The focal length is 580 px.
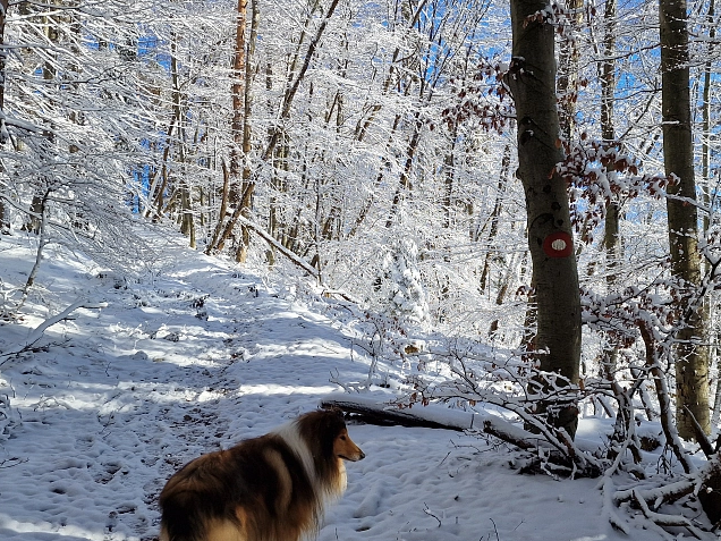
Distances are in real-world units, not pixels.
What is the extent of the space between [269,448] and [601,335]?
3056 millimetres

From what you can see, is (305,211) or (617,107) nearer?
(617,107)

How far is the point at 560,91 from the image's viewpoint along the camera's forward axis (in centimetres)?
578

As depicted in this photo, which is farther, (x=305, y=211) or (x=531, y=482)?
(x=305, y=211)

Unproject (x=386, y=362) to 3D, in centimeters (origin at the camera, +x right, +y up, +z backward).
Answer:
(45, -153, -944)

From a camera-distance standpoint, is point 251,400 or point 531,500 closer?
point 531,500

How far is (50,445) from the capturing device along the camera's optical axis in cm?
580

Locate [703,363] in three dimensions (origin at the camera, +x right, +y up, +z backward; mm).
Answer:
(3501, -947, -5502)

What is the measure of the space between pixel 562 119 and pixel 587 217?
5.77 ft

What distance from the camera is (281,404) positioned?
7313 mm

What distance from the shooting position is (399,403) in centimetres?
499

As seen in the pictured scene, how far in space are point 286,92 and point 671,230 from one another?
14743 mm

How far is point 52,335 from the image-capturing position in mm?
8812

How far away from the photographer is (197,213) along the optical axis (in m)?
32.8

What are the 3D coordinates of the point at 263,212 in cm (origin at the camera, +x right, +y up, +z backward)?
(-423, 252, -2657)

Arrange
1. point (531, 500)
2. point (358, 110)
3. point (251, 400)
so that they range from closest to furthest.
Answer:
point (531, 500), point (251, 400), point (358, 110)

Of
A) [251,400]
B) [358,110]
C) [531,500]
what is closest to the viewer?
[531,500]

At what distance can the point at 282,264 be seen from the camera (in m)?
17.8

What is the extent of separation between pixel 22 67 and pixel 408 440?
7.89 meters

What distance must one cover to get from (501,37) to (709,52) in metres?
5.33

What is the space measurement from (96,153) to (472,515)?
768 centimetres

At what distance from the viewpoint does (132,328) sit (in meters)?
10.5

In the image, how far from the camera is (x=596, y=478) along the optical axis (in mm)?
4286
